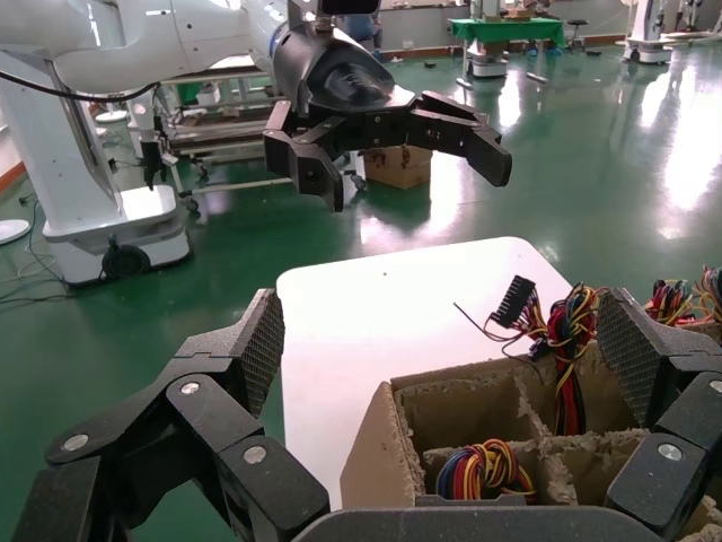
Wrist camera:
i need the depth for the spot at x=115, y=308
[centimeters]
219.9
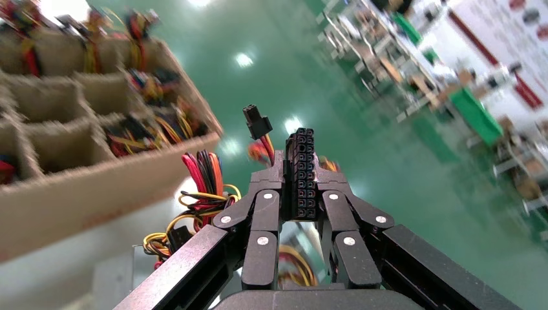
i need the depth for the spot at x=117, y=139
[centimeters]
44.9
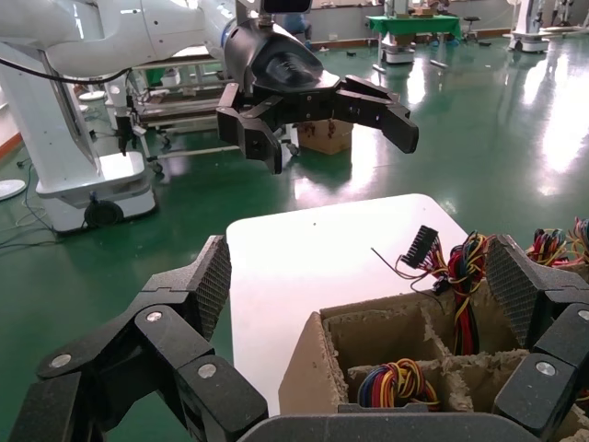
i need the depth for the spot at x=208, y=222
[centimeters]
238.9
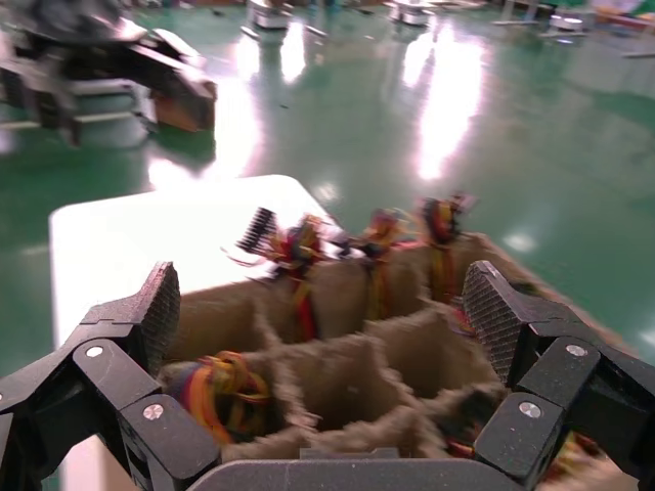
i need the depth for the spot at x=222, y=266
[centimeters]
82.7
